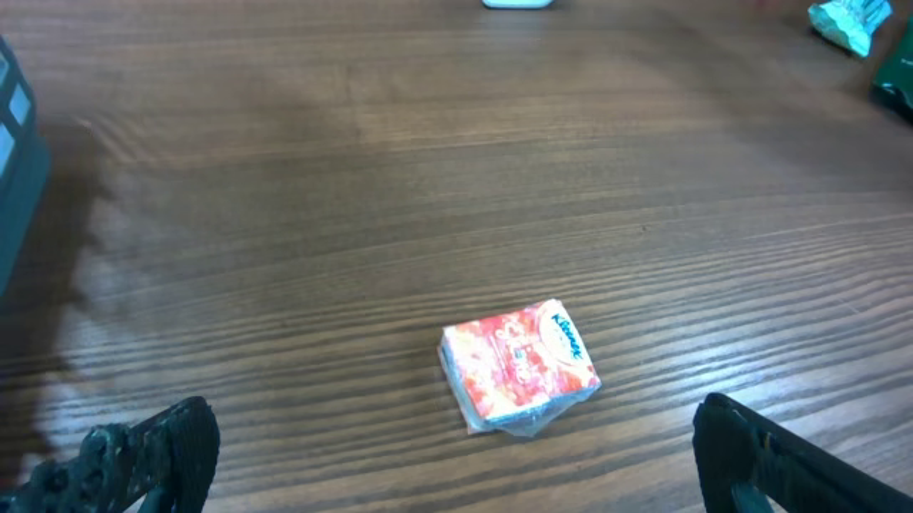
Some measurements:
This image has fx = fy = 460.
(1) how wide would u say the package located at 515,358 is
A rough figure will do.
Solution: 0.07 meters
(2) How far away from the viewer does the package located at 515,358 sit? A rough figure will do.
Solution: 0.24 meters
